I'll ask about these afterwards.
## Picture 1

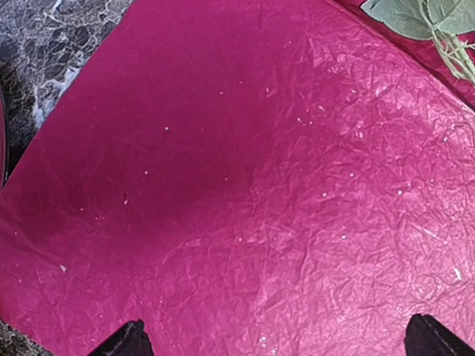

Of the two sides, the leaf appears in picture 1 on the right.
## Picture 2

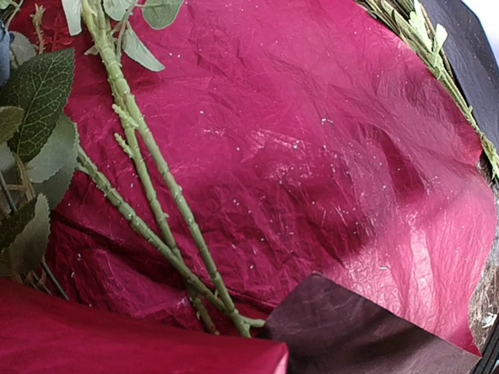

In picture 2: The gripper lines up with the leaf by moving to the left.
